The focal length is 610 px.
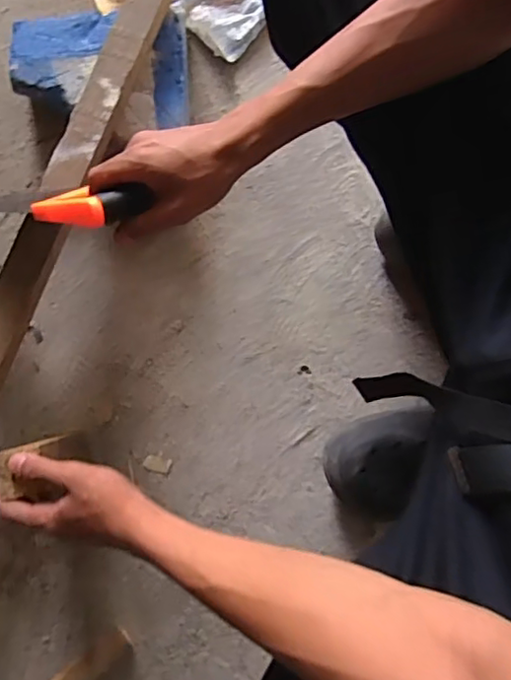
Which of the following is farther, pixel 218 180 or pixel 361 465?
pixel 361 465

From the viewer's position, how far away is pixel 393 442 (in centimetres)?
68.3

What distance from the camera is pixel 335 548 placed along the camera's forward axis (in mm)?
729

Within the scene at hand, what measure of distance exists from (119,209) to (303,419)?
0.378 meters

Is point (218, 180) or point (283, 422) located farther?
point (283, 422)

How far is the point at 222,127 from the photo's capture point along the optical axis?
0.461 metres

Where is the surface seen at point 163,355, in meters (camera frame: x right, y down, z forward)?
(-0.114, 0.017, 0.733)

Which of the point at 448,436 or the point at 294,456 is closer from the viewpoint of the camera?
the point at 448,436

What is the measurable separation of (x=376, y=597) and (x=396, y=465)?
0.316 meters

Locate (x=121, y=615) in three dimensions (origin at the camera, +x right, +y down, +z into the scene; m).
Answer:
(-0.154, 0.308, 0.702)

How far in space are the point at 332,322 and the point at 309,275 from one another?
2.56 inches

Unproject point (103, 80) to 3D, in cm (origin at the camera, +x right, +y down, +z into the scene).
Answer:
(-16.8, -28.7, 63.2)

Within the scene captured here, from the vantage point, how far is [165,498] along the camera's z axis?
0.712 meters

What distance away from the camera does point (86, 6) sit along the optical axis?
0.762 metres

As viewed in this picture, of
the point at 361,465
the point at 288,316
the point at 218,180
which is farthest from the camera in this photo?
the point at 288,316

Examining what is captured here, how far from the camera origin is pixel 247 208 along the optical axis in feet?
2.510

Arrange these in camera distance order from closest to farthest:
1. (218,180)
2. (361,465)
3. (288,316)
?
1. (218,180)
2. (361,465)
3. (288,316)

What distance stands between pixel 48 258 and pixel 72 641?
42.6 centimetres

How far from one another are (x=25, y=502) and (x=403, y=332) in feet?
1.565

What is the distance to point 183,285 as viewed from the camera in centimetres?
74.1

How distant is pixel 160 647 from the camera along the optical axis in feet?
2.311

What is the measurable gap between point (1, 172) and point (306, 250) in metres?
0.397

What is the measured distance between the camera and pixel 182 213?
1.510 feet
